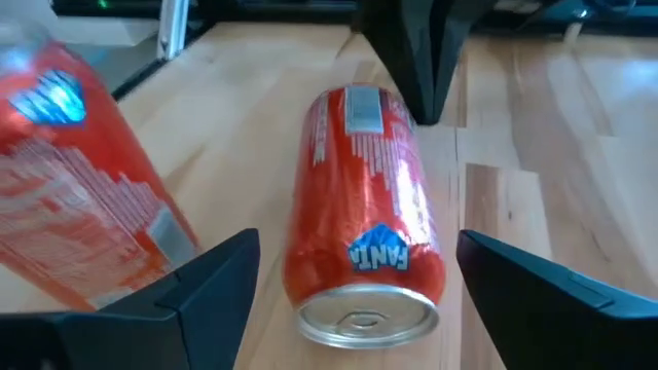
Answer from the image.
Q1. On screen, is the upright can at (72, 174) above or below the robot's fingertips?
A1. Above

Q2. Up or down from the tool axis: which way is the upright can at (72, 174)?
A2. Up

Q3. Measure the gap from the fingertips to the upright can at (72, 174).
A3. About 9.9cm

